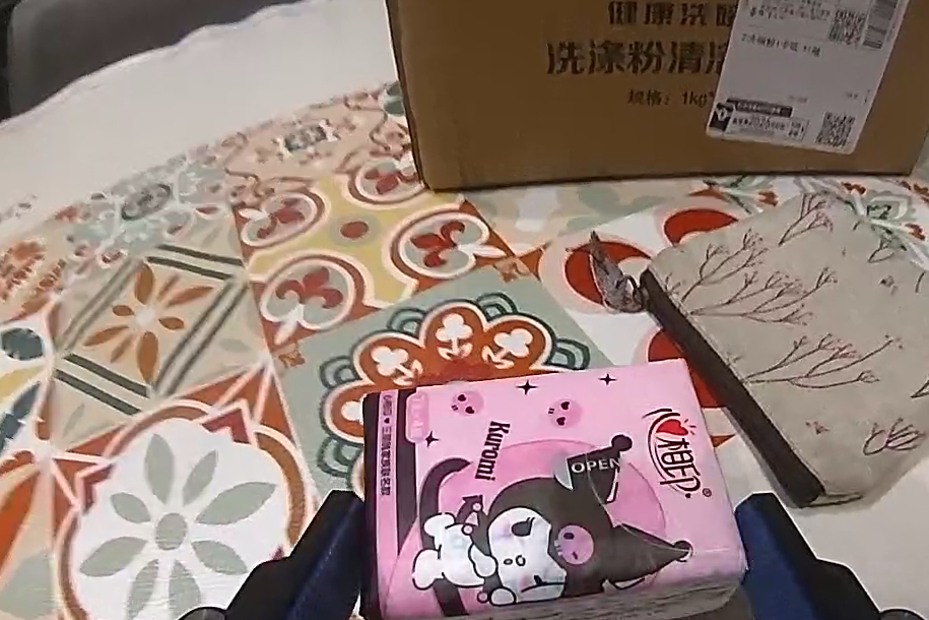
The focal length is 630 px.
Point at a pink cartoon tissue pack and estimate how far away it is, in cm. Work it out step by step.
Location: (544, 504)
Edges: (368, 524), (723, 486)
Span in the image = √((723 − 368)² + (524 − 486)²) = 357 px
True span ≈ 6.8 cm
Depth = focal length × true span ÷ span in the image = 630 × 6.8 ÷ 357 = 12.0 cm
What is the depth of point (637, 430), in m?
0.124
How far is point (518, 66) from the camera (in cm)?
20.7
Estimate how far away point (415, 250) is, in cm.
22.4
